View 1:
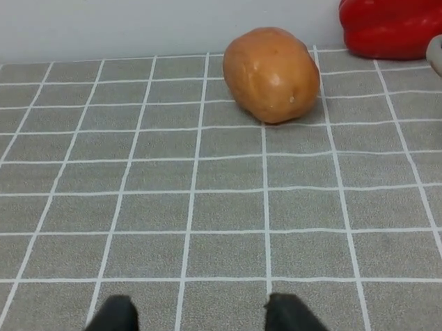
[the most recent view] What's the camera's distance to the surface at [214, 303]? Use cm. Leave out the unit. 31.4
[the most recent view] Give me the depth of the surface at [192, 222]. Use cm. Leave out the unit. 36.7
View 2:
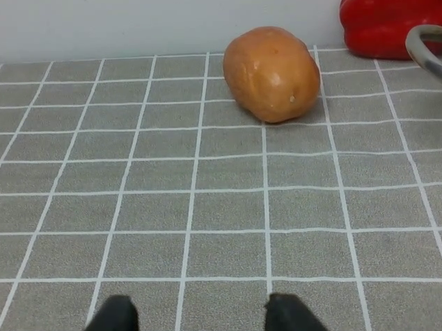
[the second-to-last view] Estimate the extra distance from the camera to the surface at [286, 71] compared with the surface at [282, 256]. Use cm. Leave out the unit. 9.0
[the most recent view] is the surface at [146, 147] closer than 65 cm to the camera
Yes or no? yes
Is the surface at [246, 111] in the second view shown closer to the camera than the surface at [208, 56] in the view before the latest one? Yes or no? yes
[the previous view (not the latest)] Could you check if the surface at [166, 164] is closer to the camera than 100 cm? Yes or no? yes
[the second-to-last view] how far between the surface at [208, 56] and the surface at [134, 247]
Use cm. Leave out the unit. 25.0
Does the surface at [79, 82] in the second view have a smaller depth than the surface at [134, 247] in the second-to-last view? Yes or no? no
